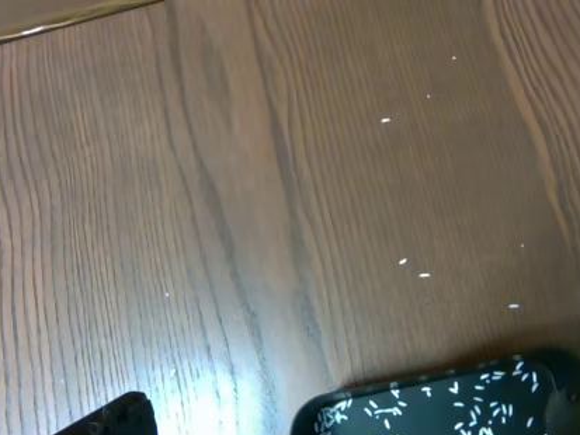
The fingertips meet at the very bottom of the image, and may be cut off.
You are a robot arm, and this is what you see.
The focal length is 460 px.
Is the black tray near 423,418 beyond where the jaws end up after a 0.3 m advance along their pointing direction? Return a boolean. False
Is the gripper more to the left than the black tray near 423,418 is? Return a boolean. True
